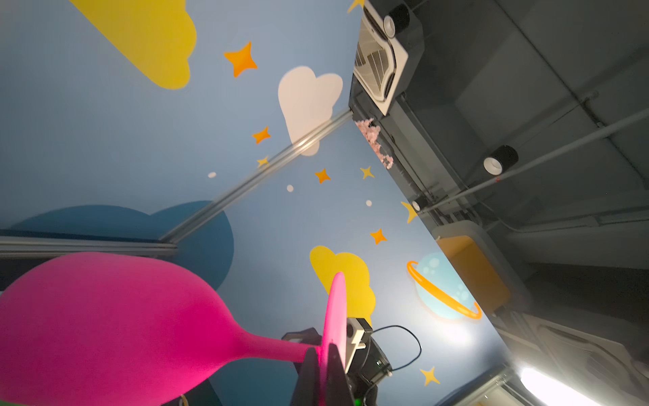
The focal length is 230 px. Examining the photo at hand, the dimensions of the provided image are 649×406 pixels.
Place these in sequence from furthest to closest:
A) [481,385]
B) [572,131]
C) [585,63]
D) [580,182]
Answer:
[580,182] > [572,131] > [585,63] > [481,385]

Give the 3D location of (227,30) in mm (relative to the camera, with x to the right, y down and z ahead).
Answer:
(-153, -303, 380)

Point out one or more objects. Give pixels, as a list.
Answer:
- pink wine glass (105, 323)

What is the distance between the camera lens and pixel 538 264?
100.98 inches

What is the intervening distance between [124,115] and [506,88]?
3086 millimetres

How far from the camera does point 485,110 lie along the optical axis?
260.8 centimetres

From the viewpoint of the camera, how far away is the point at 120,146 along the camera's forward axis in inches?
17.53

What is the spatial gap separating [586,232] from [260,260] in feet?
8.29

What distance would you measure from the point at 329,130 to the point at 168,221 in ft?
2.15

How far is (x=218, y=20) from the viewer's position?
36.0 centimetres

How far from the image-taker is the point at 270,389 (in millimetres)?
824

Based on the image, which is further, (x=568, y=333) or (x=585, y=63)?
(x=568, y=333)

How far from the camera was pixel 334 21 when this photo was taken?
1.609 feet

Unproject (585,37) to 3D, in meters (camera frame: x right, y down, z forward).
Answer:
(1.876, -1.252, 1.625)

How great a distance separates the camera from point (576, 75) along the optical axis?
178.0 cm

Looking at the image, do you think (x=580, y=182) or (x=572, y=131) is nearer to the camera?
(x=572, y=131)

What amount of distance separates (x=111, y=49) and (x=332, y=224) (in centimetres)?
67.8

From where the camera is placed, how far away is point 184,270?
0.11 metres
